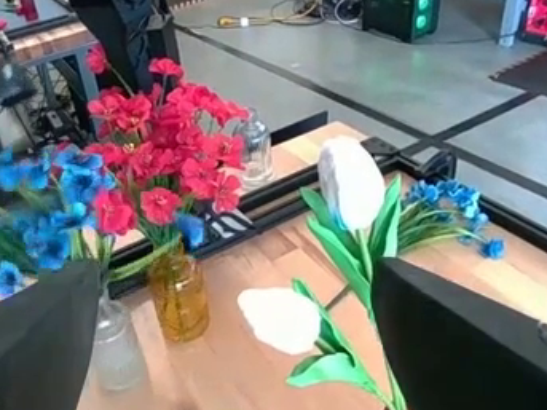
Check whether the camera can see an amber vase. True or false? true
Estimate the distance from the camera to the point at (413,217). I need it in cm. roughly 75.2 centimeters
